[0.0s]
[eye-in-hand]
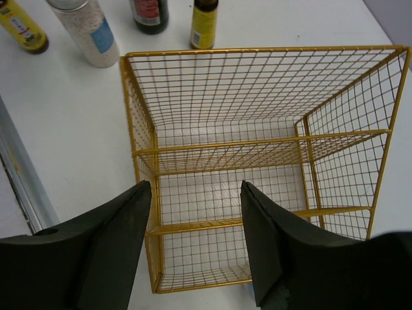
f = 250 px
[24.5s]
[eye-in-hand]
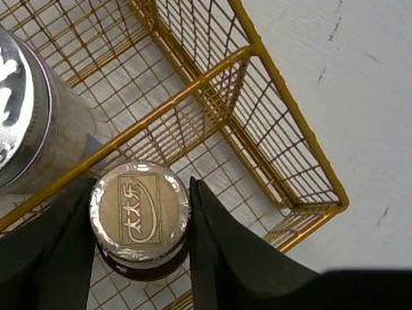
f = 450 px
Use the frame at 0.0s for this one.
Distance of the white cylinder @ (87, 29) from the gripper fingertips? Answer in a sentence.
It's 12.7 in.
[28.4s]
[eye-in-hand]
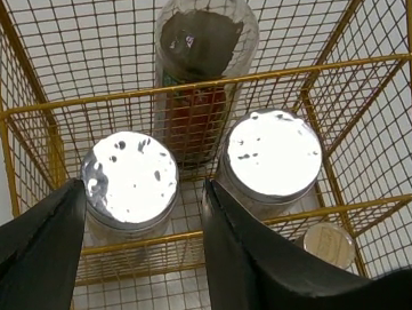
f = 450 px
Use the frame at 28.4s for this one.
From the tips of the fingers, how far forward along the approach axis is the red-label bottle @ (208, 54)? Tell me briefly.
4.8 in or so.
